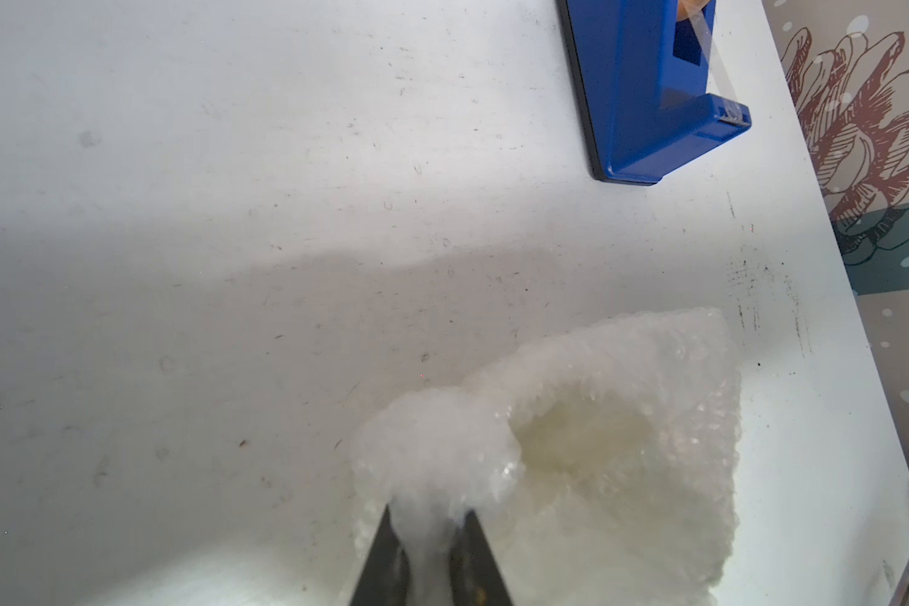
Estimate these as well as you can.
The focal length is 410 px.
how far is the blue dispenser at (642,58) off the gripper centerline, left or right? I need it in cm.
11.8 cm right
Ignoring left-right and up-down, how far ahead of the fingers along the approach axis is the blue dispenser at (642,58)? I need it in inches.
7.4 in
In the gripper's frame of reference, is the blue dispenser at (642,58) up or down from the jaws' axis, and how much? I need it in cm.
8.7 cm up
